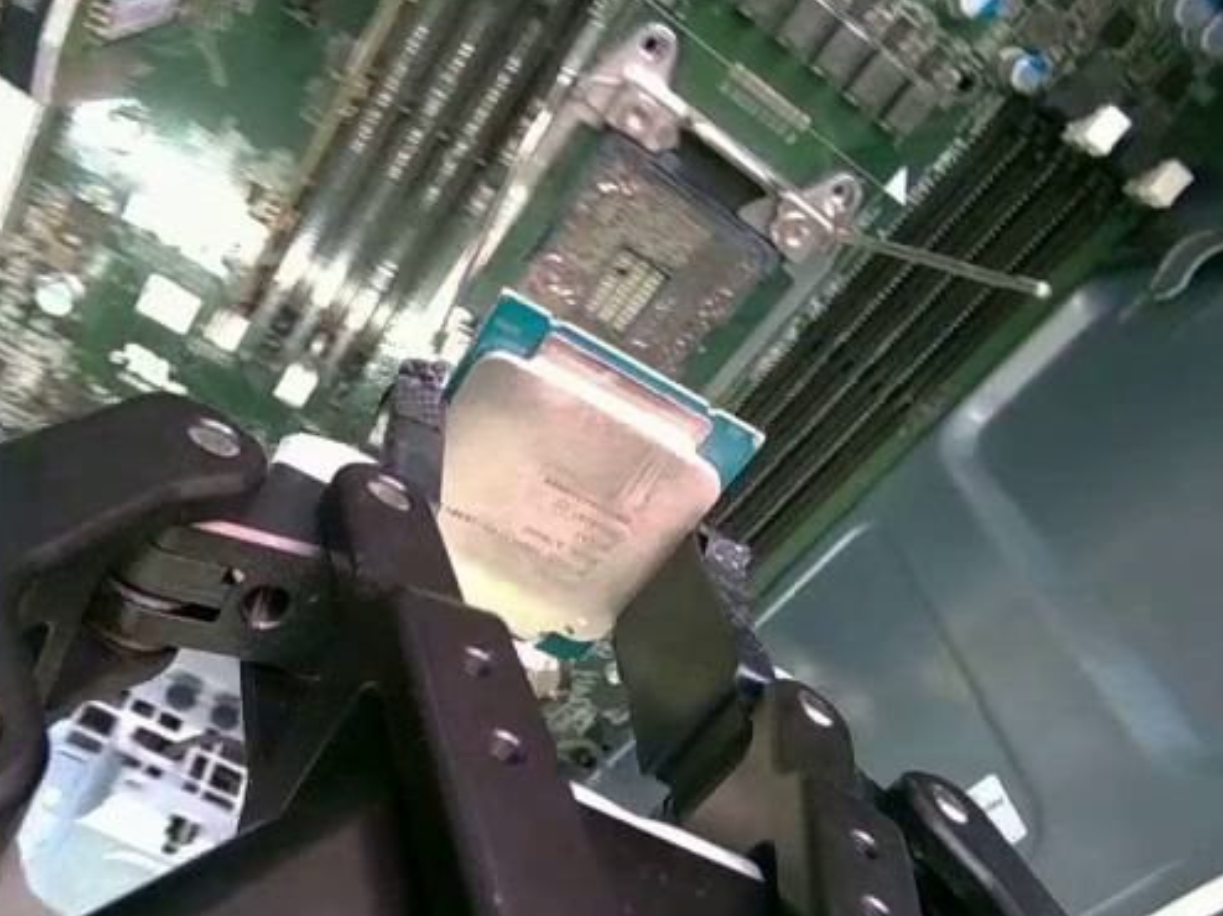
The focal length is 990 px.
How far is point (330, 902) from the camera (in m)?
0.066
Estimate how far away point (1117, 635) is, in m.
0.185
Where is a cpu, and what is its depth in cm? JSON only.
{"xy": [585, 483], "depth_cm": 14.5}
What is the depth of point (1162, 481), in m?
0.196
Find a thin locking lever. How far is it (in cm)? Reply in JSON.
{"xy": [944, 263], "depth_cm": 23.5}
